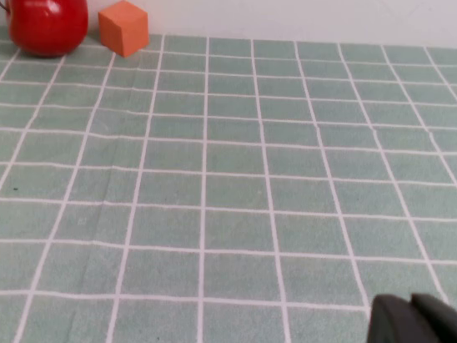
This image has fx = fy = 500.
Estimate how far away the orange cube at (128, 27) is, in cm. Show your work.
True span ~ 4.7 cm
Edge pixels: (100, 30), (147, 26)
Apparent span = sqrt((147 - 100)**2 + (30 - 26)**2) = 47 px
Distance = focal length * true span / apparent span = 500 * 4.7 / 47 = 50.0 cm
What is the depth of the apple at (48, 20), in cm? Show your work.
True span ~ 7.1 cm
Edge pixels: (7, 20), (87, 20)
Apparent span = 87 - 7 = 80 px
Distance = focal length * true span / apparent span = 500 * 7.1 / 80 = 44.4 cm
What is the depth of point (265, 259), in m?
0.307
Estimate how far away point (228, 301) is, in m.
0.282
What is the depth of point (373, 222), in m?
0.336
